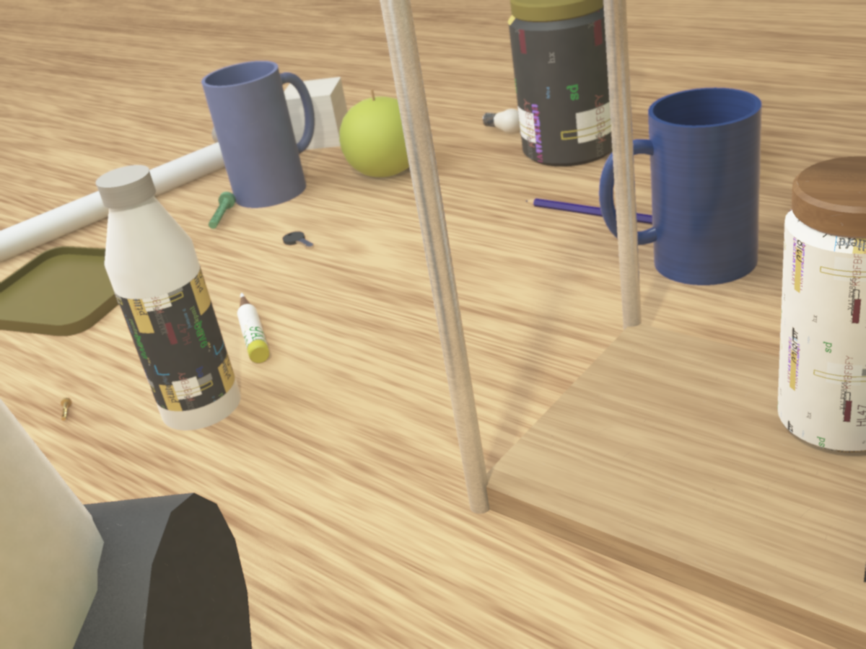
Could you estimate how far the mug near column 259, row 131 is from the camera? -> 85.4 cm.
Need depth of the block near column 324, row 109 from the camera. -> 97.6 cm.
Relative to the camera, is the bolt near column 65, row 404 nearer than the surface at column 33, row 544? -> No.
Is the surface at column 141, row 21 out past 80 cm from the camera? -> Yes.
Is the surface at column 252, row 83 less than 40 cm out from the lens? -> No.
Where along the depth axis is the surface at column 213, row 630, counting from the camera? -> 33.8 cm.
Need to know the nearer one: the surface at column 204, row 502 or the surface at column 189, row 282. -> The surface at column 204, row 502.
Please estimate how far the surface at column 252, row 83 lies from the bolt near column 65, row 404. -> 33.1 cm.
